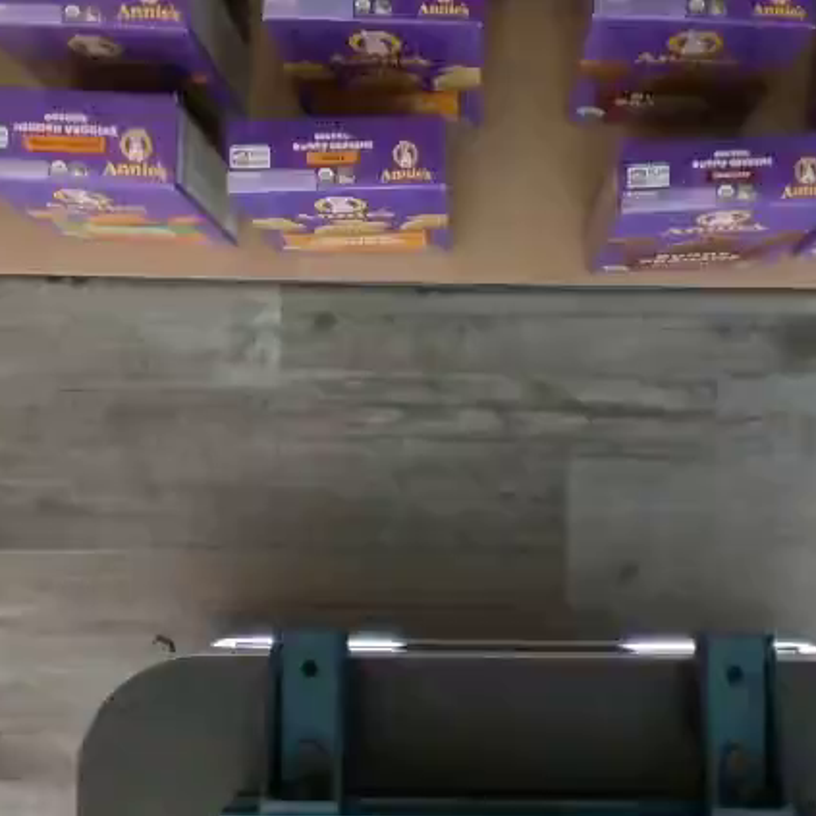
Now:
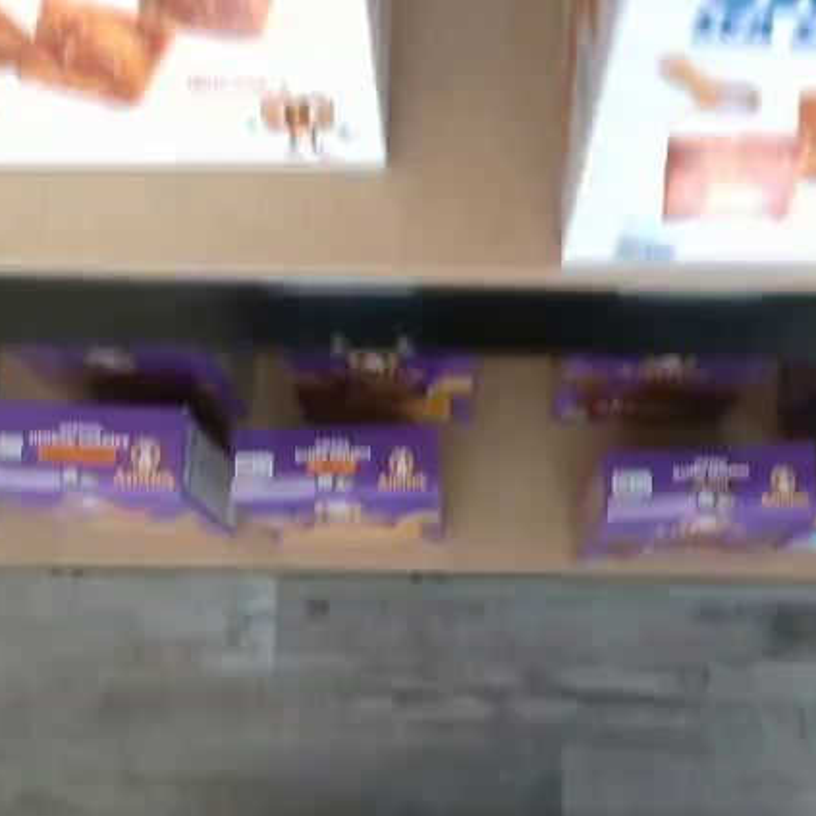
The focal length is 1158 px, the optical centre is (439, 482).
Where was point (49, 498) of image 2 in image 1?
[39, 193]
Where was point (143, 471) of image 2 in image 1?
[135, 163]
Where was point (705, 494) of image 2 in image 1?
[724, 186]
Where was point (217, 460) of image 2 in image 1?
[211, 159]
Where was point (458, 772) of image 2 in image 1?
[464, 483]
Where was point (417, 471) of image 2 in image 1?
[422, 166]
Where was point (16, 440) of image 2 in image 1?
[1, 130]
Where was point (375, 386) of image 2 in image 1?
[377, 77]
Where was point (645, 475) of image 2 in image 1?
[662, 166]
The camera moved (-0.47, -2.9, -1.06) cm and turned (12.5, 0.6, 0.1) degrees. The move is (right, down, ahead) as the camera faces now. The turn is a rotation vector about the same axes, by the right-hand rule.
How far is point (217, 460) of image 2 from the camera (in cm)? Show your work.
Match in image 1: (211, 159)
Lens distortion: small
With the camera's turn undone = (211, 159) rotated by (-12.5, -0.6, -0.1) degrees = (206, 420)
Parallax in y = 420 − 460 = -40 px
Pixels from centre = 420 − 482 = -62 px
Depth = (focal length × move down − pixels from centre × move ahead) / parallax = (1158 × (-2.9) − (-62) × (-1.06)) / (-40) = (-3358.2 − 65.72) / (-40) = -3423.92 / (-40) = 85.6 cm
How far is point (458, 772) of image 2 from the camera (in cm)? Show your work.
Match in image 1: (464, 483)
Lens distortion: small
With the camera's turn undone = (464, 483) rotated by (-12.5, -0.6, -0.1) degrees = (453, 740)
Parallax in y = 740 − 772 = -32 px
Pixels from centre = 740 − 482 = 258 px
Depth = (focal length × move down − pixels from centre × move ahead) / parallax = (1158 × (-2.9) − 258 × (-1.06)) / (-32) = (-3358.2 − (-273.48)) / (-32) = -3084.72 / (-32) = 96.4 cm
